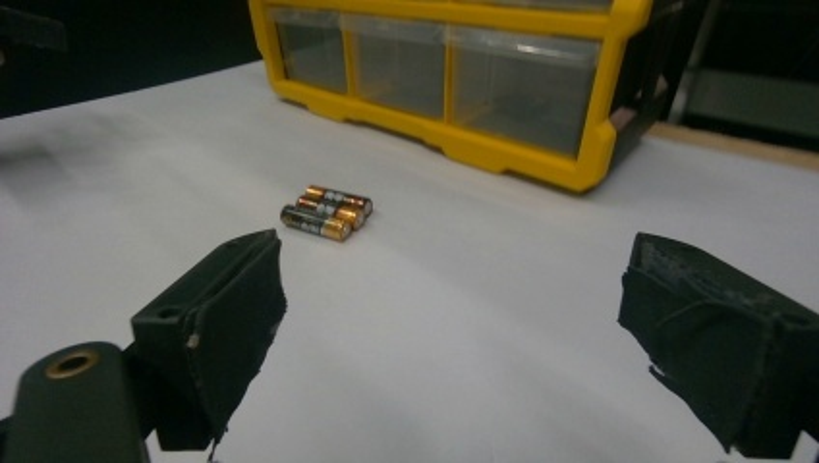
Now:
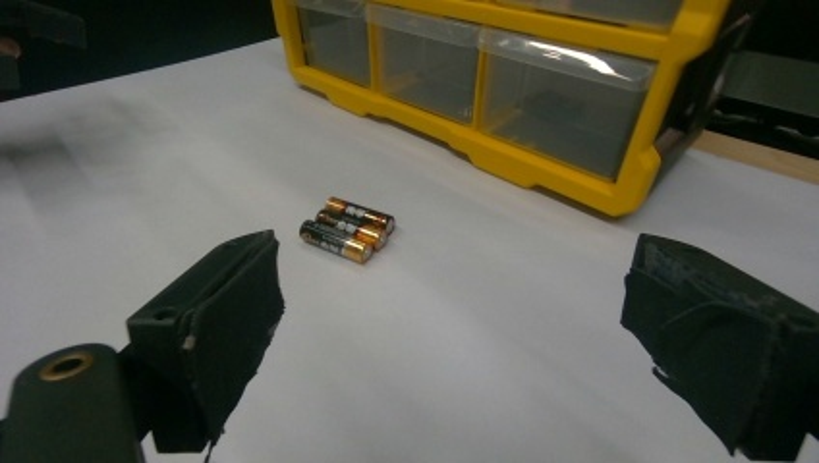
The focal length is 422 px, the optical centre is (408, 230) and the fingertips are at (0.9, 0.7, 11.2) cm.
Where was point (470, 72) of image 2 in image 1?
[439, 69]
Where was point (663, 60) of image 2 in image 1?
[607, 38]
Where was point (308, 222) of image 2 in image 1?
[288, 207]
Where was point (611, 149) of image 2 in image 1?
[572, 131]
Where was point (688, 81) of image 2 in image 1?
[634, 68]
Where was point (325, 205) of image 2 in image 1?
[305, 192]
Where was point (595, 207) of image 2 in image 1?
[562, 184]
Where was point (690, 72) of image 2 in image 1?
[634, 55]
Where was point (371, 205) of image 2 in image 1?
[348, 190]
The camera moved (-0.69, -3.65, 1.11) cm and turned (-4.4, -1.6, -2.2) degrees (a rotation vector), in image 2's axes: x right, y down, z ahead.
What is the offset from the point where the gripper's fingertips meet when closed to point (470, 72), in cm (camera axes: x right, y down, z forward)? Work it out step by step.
Same point in image 1: (439, 69)
Lens distortion: small
With the camera's turn undone = (439, 69) rotated by (4.4, 1.6, 2.2) degrees = (459, 32)
Shift in y = 32 − 72 = -40 px
Pixels from centre = 32 − 230 = -198 px
Depth = (focal length × move down − pixels from centre × move ahead) ÷ shift = (422 × (-3.65) − (-198) × 1.11) ÷ (-40) = (-1540.3 − (-219.78)) ÷ (-40) = -1320.52 ÷ (-40) = 33.0 cm
Right of the camera ≈ 4.8 cm
Down from the camera ≈ -12.5 cm
From the fingertips = (right, down, depth) − fingertips = (4.8, -12.5, 33.0) − (0.9, 0.7, 11.2) = (3.9, -13.2, 21.8) cm
Is that point where the fingertips would close? no
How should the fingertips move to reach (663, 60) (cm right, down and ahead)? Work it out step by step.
Same point in image 1: (607, 38)
Lens distortion: small
With the camera's turn undone = (607, 38) rotated by (4.4, 1.6, 2.2) degrees = (638, 3)
Shift in y = 3 − 60 = -57 px
Pixels from centre = 3 − 230 = -227 px
Depth = (focal length × move down − pixels from centre × move ahead) ÷ shift = (422 × (-3.65) − (-227) × 1.11) ÷ (-57) = (-1540.3 − (-251.97)) ÷ (-57) = -1288.33 ÷ (-57) = 22.6 cm
Right of the camera ≈ 13.8 cm
Down from the camera ≈ -9.2 cm
From the fingertips = (right, down, depth) − fingertips = (13.8, -9.2, 22.6) − (0.9, 0.7, 11.2) = (12.9, -9.9, 11.4) cm
Is that point where the fingertips would close? no
